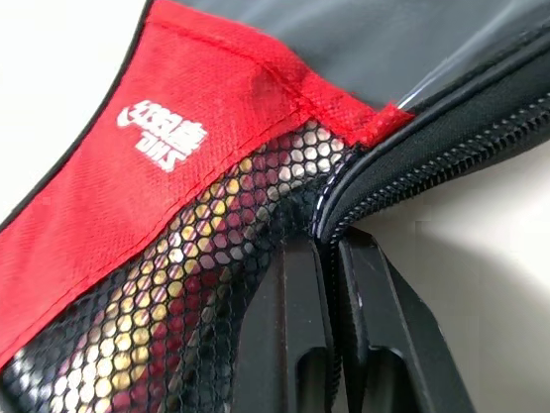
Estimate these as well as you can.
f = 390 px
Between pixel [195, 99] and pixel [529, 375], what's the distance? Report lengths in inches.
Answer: 4.1 in.
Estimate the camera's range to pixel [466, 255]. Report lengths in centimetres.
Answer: 9.0 cm.
